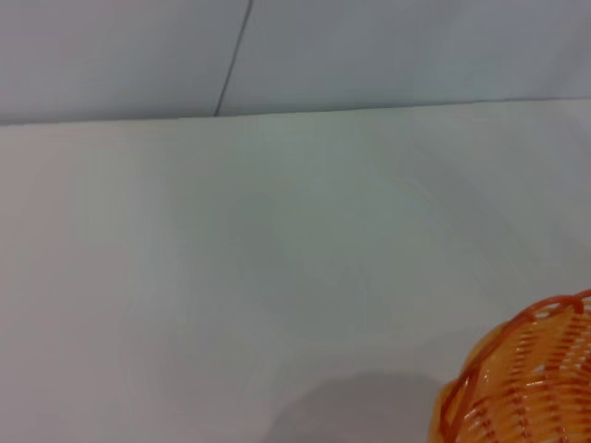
measured distance the surface at (58,135) to the surface at (479,260):
32.9 cm.
depth at the bare tabletop at (232,259):
36.0 cm.
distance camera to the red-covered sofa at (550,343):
Can't see any red-covered sofa.
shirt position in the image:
Shirt not visible.
